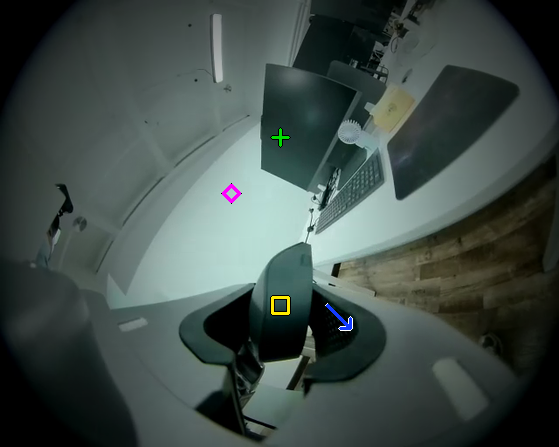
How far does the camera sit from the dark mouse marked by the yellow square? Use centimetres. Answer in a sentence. In camera coordinates, the dark mouse marked by the yellow square has a depth of 6.0 centimeters.
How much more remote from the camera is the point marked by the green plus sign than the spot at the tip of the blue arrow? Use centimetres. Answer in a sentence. The distance from the camera to the point marked by the green plus sign exceeds that to the spot at the tip of the blue arrow by 49.3 centimeters.
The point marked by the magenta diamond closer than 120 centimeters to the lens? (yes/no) no
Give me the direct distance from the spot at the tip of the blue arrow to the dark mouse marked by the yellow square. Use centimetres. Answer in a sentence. In the real scene, the spot at the tip of the blue arrow and the dark mouse marked by the yellow square are separated by 3.4 centimeters, point to point.
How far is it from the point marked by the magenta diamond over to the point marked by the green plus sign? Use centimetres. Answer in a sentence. A string stretched from the point marked by the magenta diamond to the point marked by the green plus sign would measure 142.7 centimeters.
